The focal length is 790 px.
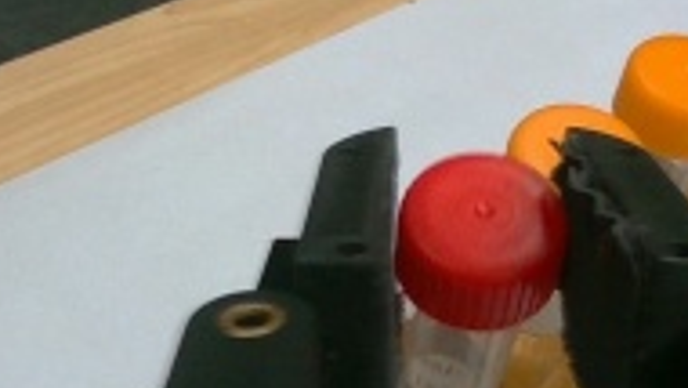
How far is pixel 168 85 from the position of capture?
356mm

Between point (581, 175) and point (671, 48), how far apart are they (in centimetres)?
5.7

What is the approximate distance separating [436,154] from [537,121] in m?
0.190

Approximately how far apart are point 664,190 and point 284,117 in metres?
0.239

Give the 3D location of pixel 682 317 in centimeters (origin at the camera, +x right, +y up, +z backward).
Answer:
(3.1, -1.1, -7.0)

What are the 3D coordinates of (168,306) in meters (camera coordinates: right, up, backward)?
(-0.054, -0.035, -0.249)

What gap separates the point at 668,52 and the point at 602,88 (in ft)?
0.670

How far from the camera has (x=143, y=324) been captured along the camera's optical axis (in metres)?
0.245

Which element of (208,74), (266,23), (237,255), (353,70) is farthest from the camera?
(266,23)

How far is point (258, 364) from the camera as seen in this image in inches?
2.52

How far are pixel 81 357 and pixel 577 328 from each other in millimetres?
185

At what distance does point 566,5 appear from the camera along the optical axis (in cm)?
37.0

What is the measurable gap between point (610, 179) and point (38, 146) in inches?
11.37

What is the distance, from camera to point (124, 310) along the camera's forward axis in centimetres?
24.9

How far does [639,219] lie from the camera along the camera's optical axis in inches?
2.96

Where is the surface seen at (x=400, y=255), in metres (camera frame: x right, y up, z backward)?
(0.006, -0.007, -0.085)

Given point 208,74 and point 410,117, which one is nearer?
point 410,117

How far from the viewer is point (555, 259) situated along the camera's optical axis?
0.085 meters

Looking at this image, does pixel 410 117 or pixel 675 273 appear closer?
pixel 675 273

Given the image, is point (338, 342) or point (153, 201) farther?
point (153, 201)

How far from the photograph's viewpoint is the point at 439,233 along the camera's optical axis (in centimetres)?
8.2

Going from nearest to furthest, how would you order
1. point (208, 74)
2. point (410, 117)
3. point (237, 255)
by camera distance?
point (237, 255), point (410, 117), point (208, 74)

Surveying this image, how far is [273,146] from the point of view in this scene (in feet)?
0.985
